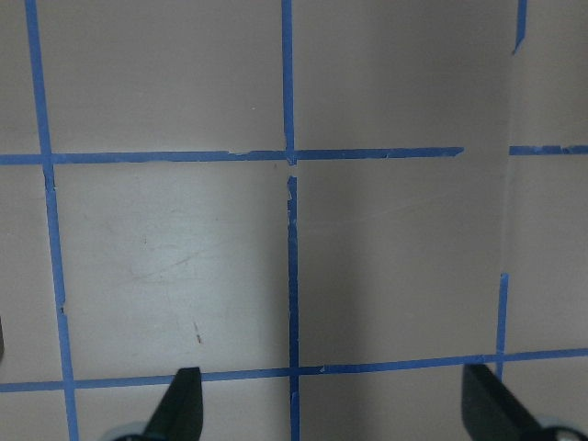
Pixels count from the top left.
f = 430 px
viewer distance to the spot at [560, 47]: 0.450m
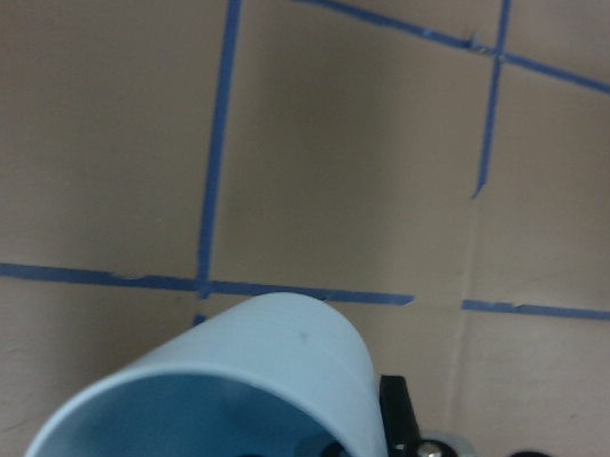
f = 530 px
viewer distance to the spot at [45, 411]: 0.383m
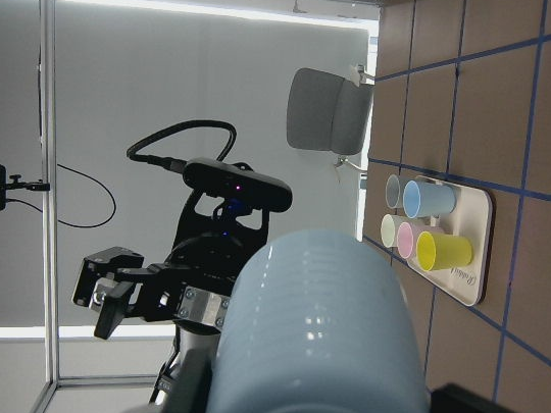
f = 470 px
viewer distance to the spot at [206, 359]: 0.136m
